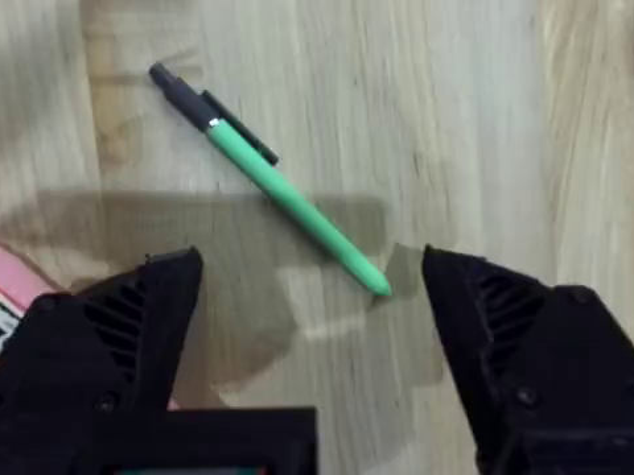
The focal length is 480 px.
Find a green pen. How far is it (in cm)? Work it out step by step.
Location: (202, 110)
Edge pixels: (155, 65), (390, 287)
Size in the image = sqrt((390 - 155)^2 + (287 - 65)^2) = 323 px
Real size: about 14.3 cm
Distance = focal length * real size / size in the image = 480 * 14.3 / 323 = 21.3 cm
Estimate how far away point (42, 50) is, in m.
0.189
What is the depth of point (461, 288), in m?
0.156
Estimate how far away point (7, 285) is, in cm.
16.7
